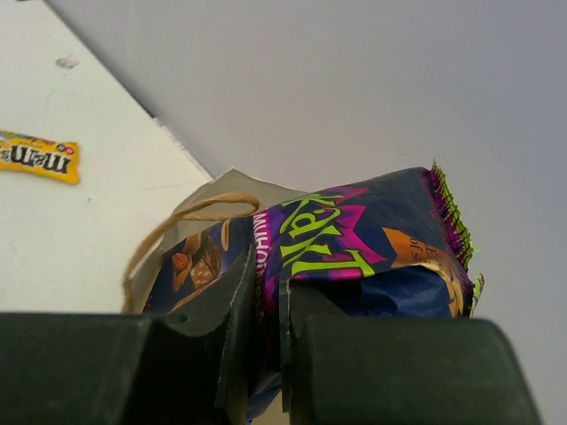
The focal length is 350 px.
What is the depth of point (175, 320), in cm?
7.4
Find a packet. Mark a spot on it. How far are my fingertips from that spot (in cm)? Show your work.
Where the fingertips would meet: pixel (269, 256), depth: about 14.9 cm
Packet: pixel (54, 159), depth: about 47.7 cm
Forward = object depth - fingertip depth = 47.7 - 14.9 = 32.8 cm
Right of the fingertips: about -31.2 cm
Down from the fingertips: about -9.7 cm
Straight-line distance = sqrt(forward^2 + right^2 + down^2) = sqrt(32.8^2 + (-31.2)^2 + (-9.7)^2) = 46.3 cm
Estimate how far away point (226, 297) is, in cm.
9.1
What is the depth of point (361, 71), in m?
0.34
